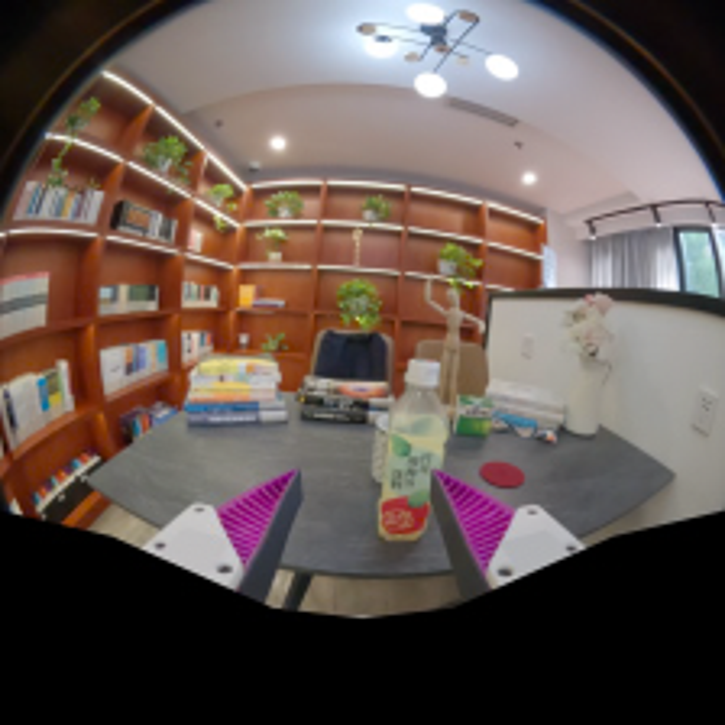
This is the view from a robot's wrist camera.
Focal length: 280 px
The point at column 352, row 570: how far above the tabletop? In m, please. About 0.000 m
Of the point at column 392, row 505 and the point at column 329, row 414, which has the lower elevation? The point at column 329, row 414
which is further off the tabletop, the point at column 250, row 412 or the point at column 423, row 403 The point at column 423, row 403
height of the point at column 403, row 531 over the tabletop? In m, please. About 0.026 m
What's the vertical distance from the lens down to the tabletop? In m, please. About 0.263 m
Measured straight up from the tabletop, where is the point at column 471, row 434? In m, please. About 0.000 m
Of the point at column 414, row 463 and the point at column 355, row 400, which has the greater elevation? The point at column 414, row 463
